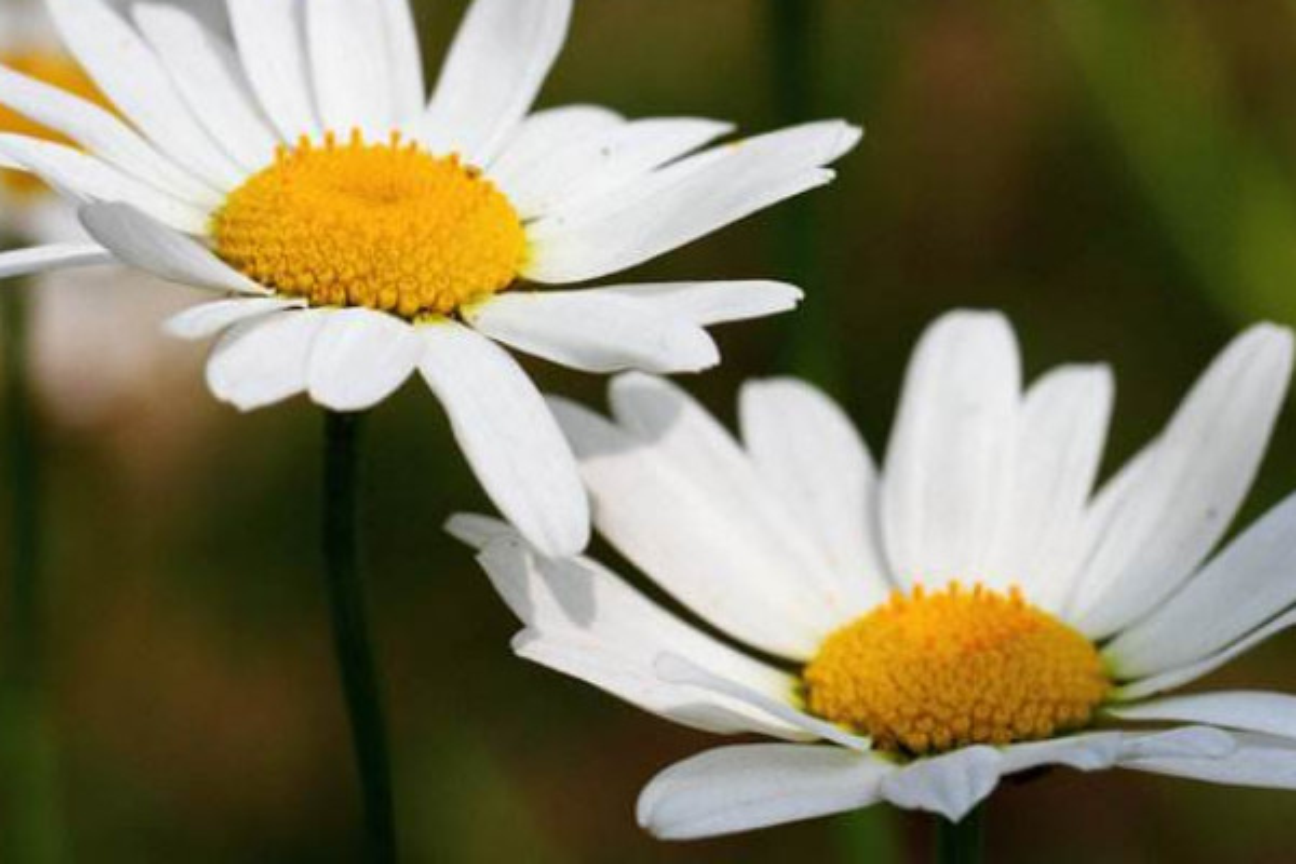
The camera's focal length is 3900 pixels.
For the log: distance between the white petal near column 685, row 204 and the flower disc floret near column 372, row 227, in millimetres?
15 millimetres

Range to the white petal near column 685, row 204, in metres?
0.190 metres

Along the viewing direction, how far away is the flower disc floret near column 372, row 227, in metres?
0.187 metres

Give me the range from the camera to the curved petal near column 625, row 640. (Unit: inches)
7.4 inches

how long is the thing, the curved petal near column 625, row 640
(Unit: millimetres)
18 millimetres

